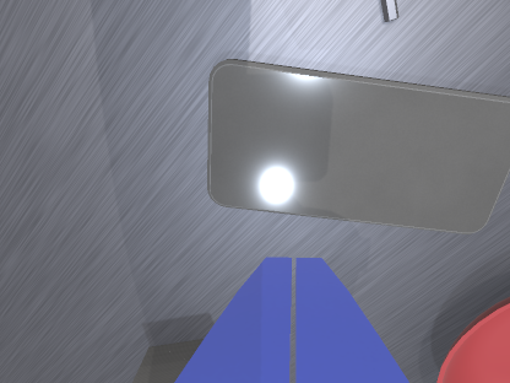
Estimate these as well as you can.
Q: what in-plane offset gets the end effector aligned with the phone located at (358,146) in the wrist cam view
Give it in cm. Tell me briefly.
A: Just 2.9 cm to the right and 0.4 cm up.
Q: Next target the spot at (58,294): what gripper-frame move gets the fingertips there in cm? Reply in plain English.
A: To get to the spot at (58,294): 14.0 cm to the left, 8.9 cm down and 10.2 cm forward.
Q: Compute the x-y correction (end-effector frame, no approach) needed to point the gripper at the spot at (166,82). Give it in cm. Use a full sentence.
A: The offset is 5.6 cm to the left and 3.0 cm up.
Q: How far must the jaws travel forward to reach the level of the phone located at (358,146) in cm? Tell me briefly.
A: Close to 9.2 cm.
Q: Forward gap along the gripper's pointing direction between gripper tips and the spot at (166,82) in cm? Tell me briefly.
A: I'd say 10.0 cm.
